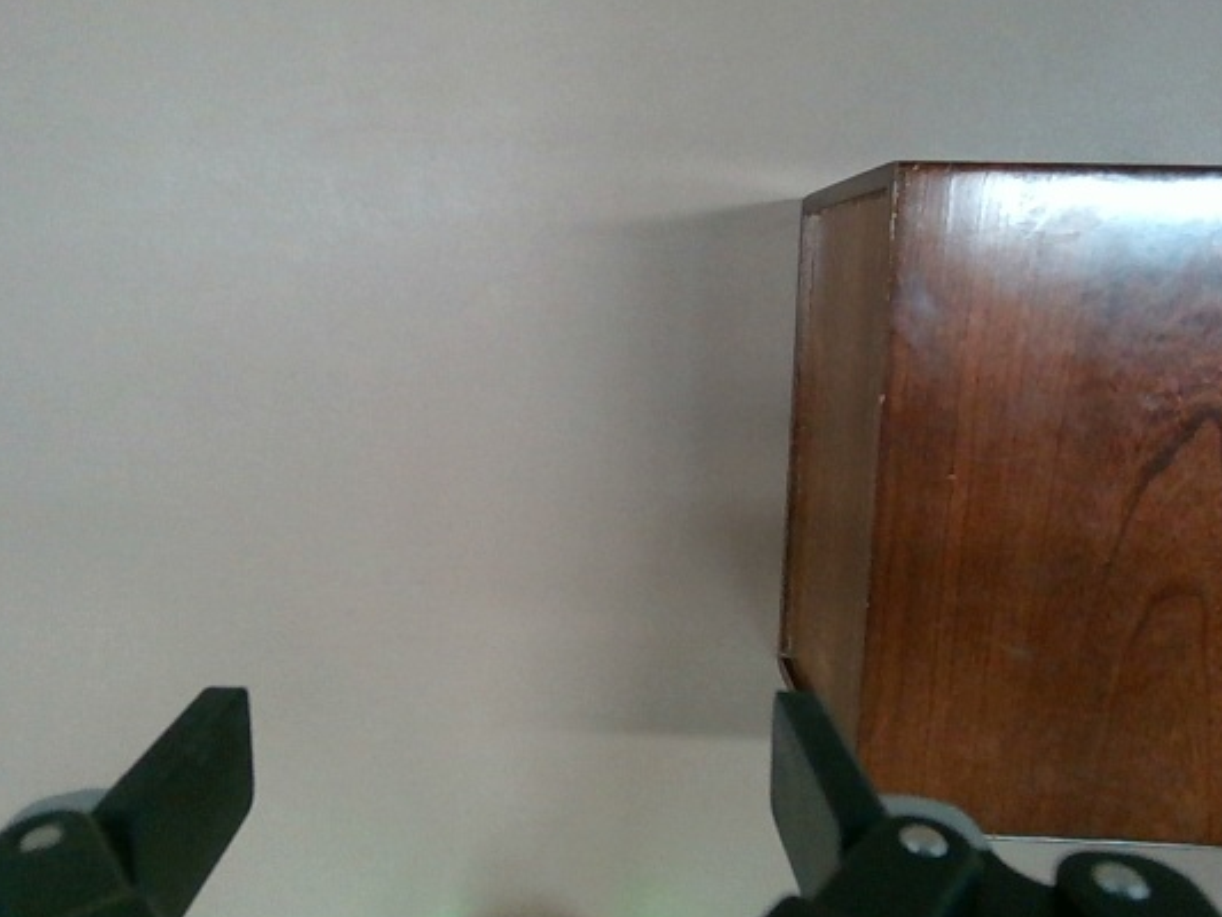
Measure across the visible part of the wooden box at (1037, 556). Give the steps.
Actual span ≈ 33.8 cm
Opposite edges: (1037, 166), (1037, 833)
Apparent span = 833 − 166 = 667 px
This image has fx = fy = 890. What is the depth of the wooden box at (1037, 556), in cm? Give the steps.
Depth = focal length × actual span / apparent span = 890 × 33.8 / 667 = 45.1 cm
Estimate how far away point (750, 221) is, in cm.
62.8
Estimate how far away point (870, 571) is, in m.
0.444
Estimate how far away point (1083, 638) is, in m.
0.442
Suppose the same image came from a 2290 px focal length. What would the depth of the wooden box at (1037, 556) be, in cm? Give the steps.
Depth = focal length × actual span / apparent span = 2290 × 33.8 / 667 = 116.0 cm
